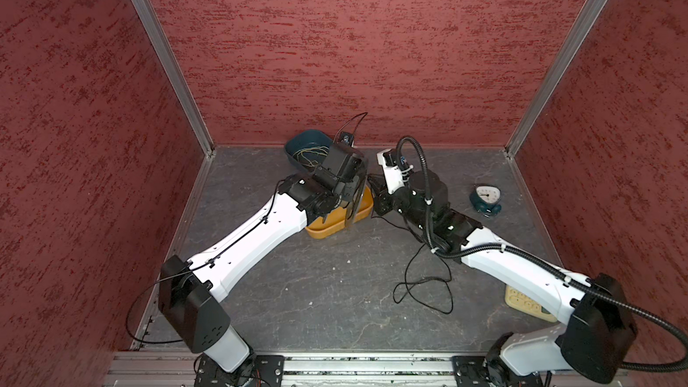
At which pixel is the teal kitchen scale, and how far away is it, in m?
(485, 198), 1.038 m
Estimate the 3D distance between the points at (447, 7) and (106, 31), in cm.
85.0
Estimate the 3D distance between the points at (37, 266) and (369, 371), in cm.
71.9
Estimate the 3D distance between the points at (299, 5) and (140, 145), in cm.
57.8
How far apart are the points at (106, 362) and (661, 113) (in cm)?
138.1
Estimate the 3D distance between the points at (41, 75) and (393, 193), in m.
0.71
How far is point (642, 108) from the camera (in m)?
0.72
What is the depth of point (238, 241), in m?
0.47
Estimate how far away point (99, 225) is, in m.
0.73
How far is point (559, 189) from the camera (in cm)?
100.4
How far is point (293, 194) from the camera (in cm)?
53.2
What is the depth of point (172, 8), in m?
0.88
